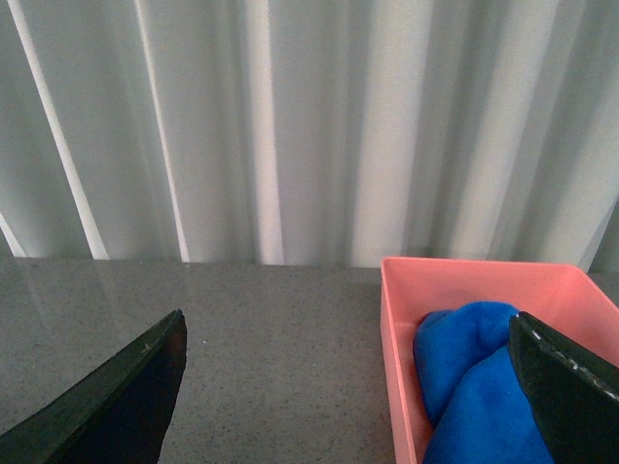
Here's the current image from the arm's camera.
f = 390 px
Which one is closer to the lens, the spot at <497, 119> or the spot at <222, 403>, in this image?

The spot at <222, 403>.

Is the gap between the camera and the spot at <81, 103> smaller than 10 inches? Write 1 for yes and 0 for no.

0

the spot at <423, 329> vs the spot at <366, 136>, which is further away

The spot at <366, 136>.

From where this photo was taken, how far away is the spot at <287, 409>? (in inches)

16.3 inches.

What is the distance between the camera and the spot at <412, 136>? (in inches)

21.3 inches.

